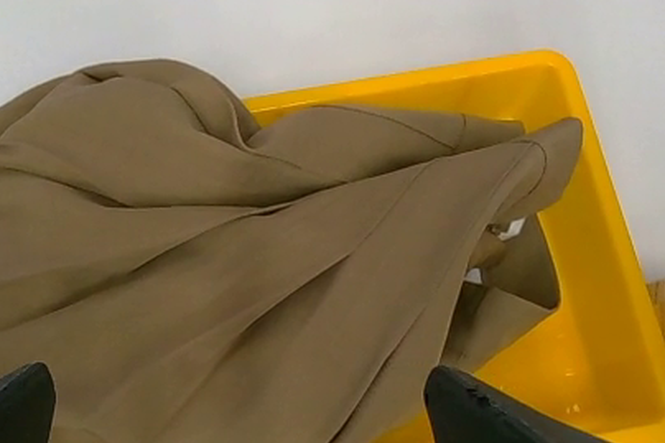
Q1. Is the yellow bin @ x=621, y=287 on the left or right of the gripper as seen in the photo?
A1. Easy: right.

